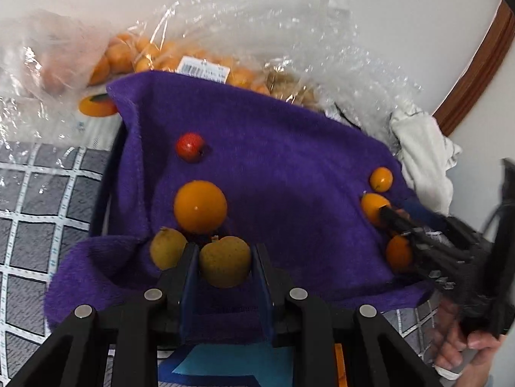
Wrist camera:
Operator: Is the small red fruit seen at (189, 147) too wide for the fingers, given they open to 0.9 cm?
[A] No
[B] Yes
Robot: B
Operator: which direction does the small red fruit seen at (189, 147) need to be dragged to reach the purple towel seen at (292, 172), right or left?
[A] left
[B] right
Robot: B
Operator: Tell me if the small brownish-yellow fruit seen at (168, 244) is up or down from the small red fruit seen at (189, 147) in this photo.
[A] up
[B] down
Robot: B
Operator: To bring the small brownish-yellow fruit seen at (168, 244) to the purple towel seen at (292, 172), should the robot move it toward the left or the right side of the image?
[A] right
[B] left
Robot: A
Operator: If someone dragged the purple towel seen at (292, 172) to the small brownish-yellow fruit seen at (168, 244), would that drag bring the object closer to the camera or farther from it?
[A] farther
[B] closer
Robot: B
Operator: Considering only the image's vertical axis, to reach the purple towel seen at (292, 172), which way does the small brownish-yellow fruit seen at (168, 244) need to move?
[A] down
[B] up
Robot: B
